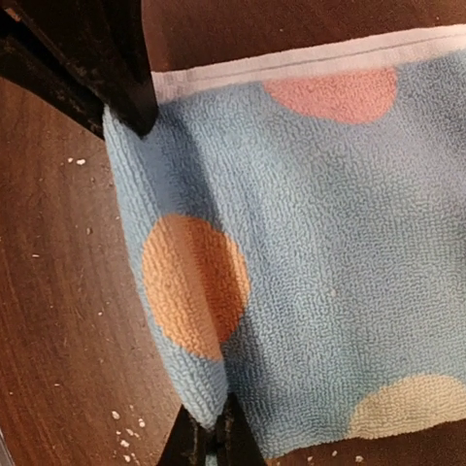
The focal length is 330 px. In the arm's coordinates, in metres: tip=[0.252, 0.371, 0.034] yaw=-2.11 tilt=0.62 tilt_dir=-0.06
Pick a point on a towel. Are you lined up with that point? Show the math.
Towel: pixel (315, 196)
Going straight down, the gripper lands at: (226, 390)
Gap right in the image ~ 0.032 m
Gap up in the image ~ 0.065 m
Image right, in the arm's axes = (cos(yaw), sin(yaw)) = (cos(-2.11), sin(-2.11)) = (-0.513, -0.858)
Image up, in the arm's axes = (-sin(yaw), cos(yaw)) = (0.858, -0.513)
Move = gap right * image right + gap up * image up = 0.032 * (-0.513, -0.858) + 0.065 * (0.858, -0.513) = (0.039, -0.061) m
Target = tip + move = (0.252, 0.371) + (0.039, -0.061) = (0.291, 0.310) m
Distance to move = sqrt(0.039**2 + (-0.061)**2) = 0.072 m
Lined up (within 0.02 m)? 0.072 >= 0.02, so no
